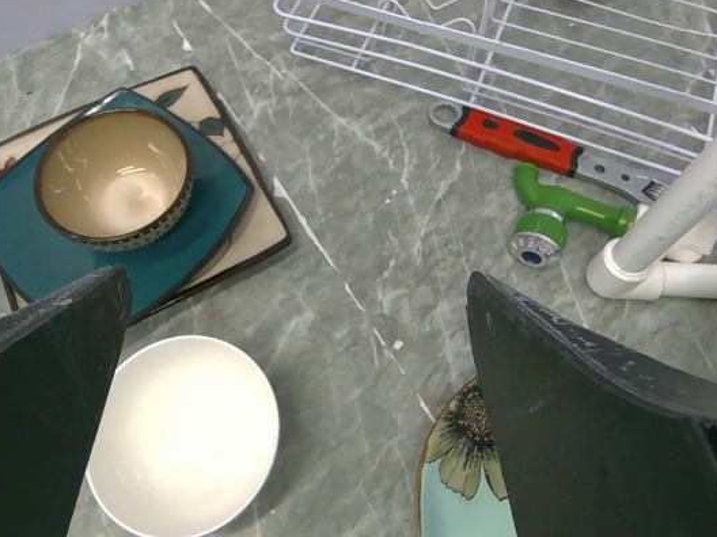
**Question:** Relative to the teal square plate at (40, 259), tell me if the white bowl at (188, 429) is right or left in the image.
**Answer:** Right

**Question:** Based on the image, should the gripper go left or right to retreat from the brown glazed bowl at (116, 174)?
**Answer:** Right

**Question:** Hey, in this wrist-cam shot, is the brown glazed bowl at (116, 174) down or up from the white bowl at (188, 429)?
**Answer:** Up

